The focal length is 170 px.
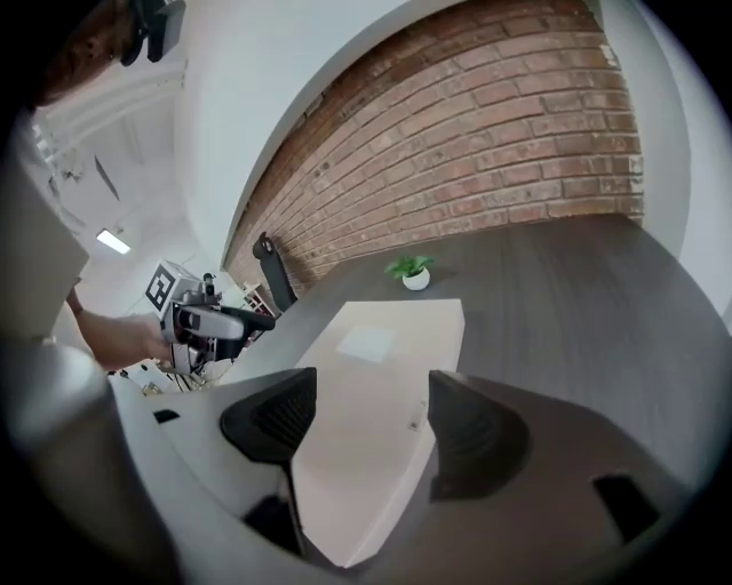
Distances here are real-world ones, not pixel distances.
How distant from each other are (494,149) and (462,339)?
0.51 metres

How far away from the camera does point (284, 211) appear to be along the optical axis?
967 millimetres

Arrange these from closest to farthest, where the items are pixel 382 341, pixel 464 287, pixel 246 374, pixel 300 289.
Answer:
pixel 382 341 < pixel 464 287 < pixel 246 374 < pixel 300 289

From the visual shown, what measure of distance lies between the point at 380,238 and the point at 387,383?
2.137 feet

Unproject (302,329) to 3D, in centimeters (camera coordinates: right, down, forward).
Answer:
(-22.0, 13.0, 51.6)

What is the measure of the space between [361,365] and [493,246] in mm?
437

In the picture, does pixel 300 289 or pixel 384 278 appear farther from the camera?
pixel 300 289

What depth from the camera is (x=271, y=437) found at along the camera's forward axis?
0.05m

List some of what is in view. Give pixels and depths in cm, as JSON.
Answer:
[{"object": "little clasp", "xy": [415, 424], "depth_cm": 13.4}]

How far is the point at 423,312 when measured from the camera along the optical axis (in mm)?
254

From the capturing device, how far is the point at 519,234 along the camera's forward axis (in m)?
0.38

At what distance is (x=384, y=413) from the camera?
157mm

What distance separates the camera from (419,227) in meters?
0.62

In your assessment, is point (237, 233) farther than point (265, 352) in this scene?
Yes

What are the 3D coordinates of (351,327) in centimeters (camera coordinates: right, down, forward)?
(-3.8, 7.0, 30.6)

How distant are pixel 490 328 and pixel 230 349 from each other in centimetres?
42.4

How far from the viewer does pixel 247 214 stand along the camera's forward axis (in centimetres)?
123.0

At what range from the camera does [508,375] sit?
0.562 ft
